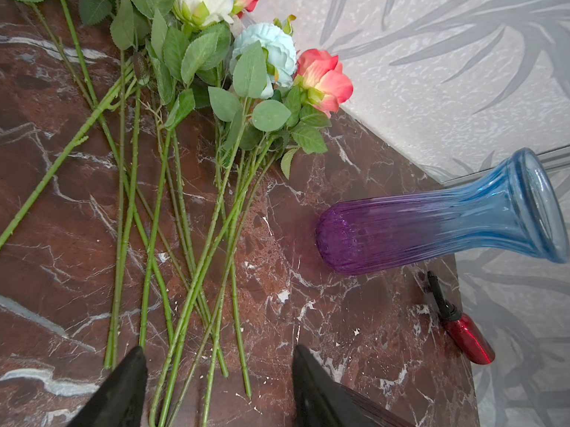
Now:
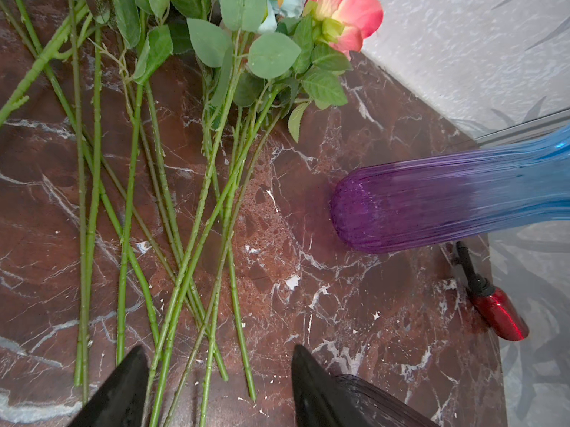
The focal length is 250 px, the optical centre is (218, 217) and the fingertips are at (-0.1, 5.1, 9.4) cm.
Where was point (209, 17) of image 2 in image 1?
[222, 83]
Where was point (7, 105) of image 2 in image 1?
[71, 142]
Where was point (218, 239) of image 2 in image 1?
[223, 255]
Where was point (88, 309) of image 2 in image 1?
[119, 304]
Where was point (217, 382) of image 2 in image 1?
[218, 377]
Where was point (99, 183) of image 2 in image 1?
[133, 203]
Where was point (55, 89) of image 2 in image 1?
[104, 130]
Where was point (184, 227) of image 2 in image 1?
[195, 242]
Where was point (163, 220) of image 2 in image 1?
[180, 236]
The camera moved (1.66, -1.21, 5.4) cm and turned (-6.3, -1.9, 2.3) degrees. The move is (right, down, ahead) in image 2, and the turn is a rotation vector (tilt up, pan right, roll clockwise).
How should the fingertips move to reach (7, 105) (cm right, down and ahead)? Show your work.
In image 1: (71, 142)
Lens distortion: small
Without the rotation = (71, 142) rotated by (6.3, 1.9, -2.3) degrees = (73, 119)
Parallax in x = 73 - 7 = 66 px
Pixels from centre = 73 - 218 = -145 px
Depth = (focal length · move right - pixels from centre · move ahead) / parallax = (250 · 1.66 - (-145) · 5.4) / 66 = (415 - (-783)) / 66 = 1198 / 66 = 18.2 cm
Right of the camera ≈ -15.5 cm
Down from the camera ≈ -7.7 cm
Offset = (right, down, depth) - fingertips = (-15.5, -7.7, 18.2) - (-0.1, 5.1, 9.4) = (-15.4, -12.8, 8.8) cm
Between the fingers? no
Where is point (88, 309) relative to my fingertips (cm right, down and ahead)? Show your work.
In image 1: (119, 304)
Lens distortion: small
Without the rotation = (119, 304) rotated by (6.3, 1.9, -2.3) degrees = (134, 277)
Parallax in x = 134 - 88 = 46 px
Pixels from centre = 134 - 218 = -84 px
Depth = (focal length · move right - pixels from centre · move ahead) / parallax = (250 · 1.66 - (-84) · 5.4) / 46 = (415 - (-453.6)) / 46 = 868.6 / 46 = 18.9 cm
Right of the camera ≈ -9.9 cm
Down from the camera ≈ 6.5 cm
Offset = (right, down, depth) - fingertips = (-9.9, 6.5, 18.9) - (-0.1, 5.1, 9.4) = (-9.8, 1.4, 9.5) cm
Between the fingers? no
